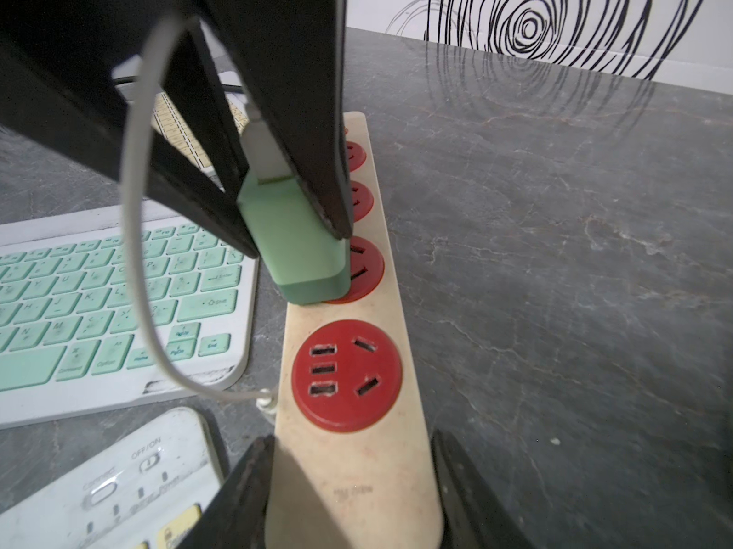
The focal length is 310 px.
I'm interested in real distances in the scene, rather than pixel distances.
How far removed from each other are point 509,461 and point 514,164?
188 millimetres

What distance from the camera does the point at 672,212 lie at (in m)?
0.183

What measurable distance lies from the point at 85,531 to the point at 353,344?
0.343 feet

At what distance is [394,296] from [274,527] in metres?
0.076

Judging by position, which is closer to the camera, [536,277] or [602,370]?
[602,370]

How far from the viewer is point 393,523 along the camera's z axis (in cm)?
7.6

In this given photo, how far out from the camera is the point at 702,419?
0.114 meters

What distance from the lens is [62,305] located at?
162mm

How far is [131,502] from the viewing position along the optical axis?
10.2cm

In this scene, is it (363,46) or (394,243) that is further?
(363,46)

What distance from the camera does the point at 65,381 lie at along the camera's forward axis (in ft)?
0.437

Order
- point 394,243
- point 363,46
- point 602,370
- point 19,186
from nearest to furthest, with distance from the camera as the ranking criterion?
point 602,370 → point 394,243 → point 19,186 → point 363,46

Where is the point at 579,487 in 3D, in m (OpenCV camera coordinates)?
(0.069, 0.064, 0.103)

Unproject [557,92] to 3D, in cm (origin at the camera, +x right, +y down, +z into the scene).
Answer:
(18.2, -16.3, 30.2)

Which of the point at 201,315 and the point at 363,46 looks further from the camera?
the point at 363,46

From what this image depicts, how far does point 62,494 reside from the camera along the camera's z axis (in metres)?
0.104

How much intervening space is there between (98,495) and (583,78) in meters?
0.454

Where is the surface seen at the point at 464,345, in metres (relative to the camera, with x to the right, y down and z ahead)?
(0.043, 0.029, 0.138)

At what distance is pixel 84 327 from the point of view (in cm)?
15.2

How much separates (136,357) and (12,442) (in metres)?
0.051

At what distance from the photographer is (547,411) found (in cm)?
11.8

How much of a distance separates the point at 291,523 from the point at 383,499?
0.93 inches

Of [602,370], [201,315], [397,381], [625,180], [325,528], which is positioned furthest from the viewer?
[625,180]
